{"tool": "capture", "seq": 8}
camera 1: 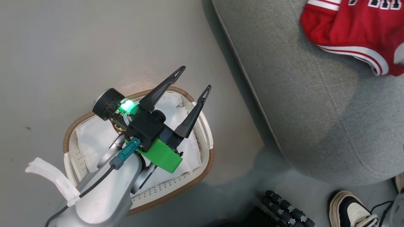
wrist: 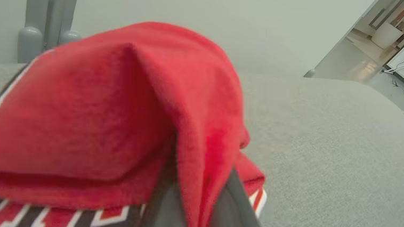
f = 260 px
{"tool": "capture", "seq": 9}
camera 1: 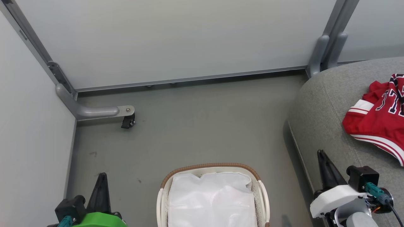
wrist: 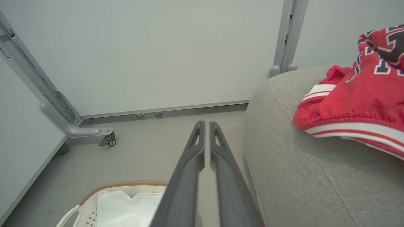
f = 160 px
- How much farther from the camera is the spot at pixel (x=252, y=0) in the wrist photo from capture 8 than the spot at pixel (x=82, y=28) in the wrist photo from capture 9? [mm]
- 140mm
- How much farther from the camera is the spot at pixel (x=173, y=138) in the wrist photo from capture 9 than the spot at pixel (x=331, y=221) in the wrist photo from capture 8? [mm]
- 433mm
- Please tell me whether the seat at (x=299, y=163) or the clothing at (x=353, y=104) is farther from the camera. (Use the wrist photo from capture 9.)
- the seat
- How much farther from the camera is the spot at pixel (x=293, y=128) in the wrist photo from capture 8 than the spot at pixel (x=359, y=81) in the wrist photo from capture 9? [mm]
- 178mm
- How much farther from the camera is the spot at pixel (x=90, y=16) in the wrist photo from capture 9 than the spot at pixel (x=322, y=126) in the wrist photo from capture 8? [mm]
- 108mm
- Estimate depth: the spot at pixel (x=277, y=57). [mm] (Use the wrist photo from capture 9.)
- 595mm
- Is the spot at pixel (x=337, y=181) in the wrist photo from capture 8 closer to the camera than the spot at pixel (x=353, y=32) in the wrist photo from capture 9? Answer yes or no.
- yes
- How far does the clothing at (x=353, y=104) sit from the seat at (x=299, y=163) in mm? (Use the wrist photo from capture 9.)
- 104mm
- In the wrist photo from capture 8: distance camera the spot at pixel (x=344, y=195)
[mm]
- 294mm
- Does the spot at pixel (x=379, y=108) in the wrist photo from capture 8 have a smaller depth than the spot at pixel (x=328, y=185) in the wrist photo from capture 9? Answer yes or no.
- no
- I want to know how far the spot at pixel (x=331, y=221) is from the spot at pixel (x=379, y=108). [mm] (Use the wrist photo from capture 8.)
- 441mm
